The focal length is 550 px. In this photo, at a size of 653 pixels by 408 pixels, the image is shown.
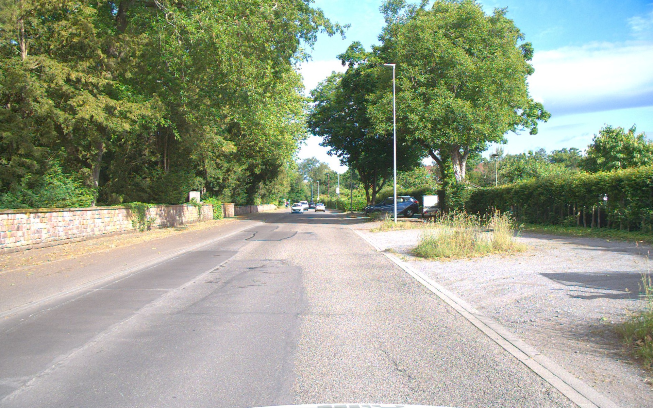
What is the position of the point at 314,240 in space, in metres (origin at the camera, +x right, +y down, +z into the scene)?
(-0.69, 1.49, 21.60)

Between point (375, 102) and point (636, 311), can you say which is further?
point (375, 102)

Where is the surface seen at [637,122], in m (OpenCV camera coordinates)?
(12.21, -2.97, 21.93)

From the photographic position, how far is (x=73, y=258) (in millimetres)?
14388

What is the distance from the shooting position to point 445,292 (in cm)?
937

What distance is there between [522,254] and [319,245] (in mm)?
7505

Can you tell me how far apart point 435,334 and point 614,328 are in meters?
1.99

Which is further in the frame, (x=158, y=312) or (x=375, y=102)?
(x=375, y=102)

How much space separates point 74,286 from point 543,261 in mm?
9533

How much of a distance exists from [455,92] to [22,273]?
27229 millimetres

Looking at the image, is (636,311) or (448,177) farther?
(448,177)

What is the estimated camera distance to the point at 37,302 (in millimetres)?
8071

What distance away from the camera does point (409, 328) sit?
21.7 ft

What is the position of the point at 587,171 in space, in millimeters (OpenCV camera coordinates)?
(9729, -1068, 20875)

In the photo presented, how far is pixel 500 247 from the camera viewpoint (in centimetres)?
1472

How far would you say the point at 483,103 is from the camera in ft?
100

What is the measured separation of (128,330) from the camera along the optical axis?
657 cm

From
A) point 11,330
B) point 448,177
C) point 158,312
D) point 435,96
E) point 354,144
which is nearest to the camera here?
point 11,330

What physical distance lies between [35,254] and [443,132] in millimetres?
23449

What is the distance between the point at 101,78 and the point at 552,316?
1837cm

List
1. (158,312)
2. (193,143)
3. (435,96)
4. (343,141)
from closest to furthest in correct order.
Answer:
(158,312) → (435,96) → (193,143) → (343,141)

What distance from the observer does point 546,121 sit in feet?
140

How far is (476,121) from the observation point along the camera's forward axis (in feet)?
98.8
